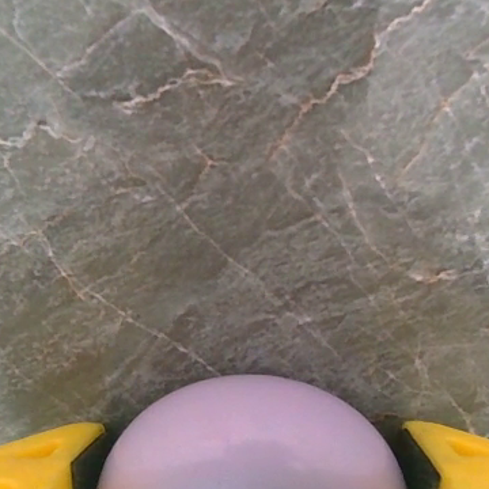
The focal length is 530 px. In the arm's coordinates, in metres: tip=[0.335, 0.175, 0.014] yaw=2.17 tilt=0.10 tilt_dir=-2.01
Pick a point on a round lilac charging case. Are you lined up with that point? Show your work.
Round lilac charging case: at (253, 481)
Going straight down, the gripper lands at: (253, 445)
Error right in the image ≈ 0.001 m
Error up in the image ≈ 0.010 m (as if seen from straight overhead; perspective puts the point's pixel below the landing spot)
Image right, in the arm's axes = (cos(yaw), sin(yaw)) = (cos(2.17), sin(2.17)) = (-0.564, 0.826)
Image up, in the arm's axes = (-sin(yaw), cos(yaw)) = (-0.826, -0.564)
Move = error right × image right + error up × image up = 0.001 × (-0.564, 0.826) + 0.010 × (-0.826, -0.564) = (-0.009, -0.005) m
Target = tip + move = (0.335, 0.175) + (-0.009, -0.005) = (0.326, 0.170) m
Distance to move = √((-0.009)² + (-0.005)²) = 0.010 m
Lined up (within 0.02 m)? 0.010 < 0.02, so yes
